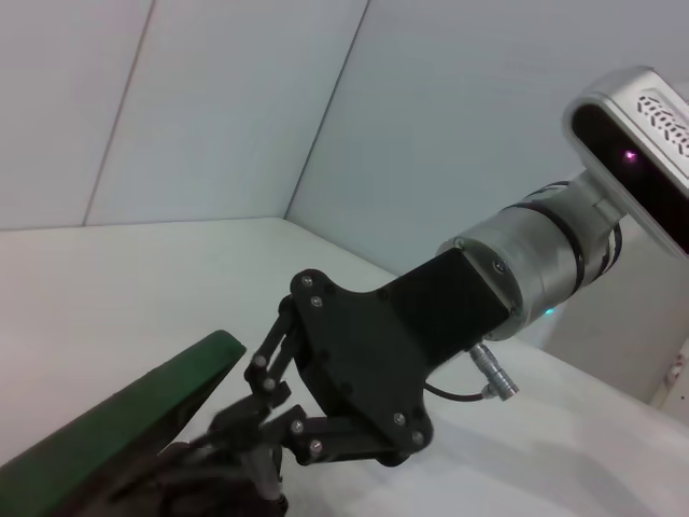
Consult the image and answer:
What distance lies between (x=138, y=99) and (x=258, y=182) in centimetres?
27.6

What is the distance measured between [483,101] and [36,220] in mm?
535

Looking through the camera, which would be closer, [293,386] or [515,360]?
[293,386]

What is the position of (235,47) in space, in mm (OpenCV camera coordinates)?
(-99, -207, 638)

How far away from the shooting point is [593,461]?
1.826ft

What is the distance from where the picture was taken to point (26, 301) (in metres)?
0.423

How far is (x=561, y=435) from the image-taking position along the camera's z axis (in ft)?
1.903

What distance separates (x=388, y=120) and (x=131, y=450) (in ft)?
2.322

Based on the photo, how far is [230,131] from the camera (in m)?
0.704

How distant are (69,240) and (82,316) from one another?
0.415 ft

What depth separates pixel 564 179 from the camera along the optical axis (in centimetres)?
78.8

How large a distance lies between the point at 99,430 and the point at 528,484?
0.356 meters

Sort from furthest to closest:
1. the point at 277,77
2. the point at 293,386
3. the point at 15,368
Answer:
the point at 277,77, the point at 293,386, the point at 15,368

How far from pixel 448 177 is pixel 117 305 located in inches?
19.51

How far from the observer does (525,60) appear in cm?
78.9

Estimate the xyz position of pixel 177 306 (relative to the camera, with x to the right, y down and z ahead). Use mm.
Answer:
(-124, 35, 507)

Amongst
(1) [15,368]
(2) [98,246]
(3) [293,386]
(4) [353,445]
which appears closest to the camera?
(4) [353,445]

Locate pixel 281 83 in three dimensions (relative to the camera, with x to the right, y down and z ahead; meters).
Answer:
(-0.064, -0.203, 0.748)

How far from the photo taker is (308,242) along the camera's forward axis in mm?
862

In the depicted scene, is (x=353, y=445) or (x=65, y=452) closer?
(x=65, y=452)

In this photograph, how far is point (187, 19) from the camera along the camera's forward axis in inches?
22.03

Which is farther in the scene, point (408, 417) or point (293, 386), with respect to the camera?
point (293, 386)

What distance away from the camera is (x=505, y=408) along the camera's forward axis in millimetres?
586
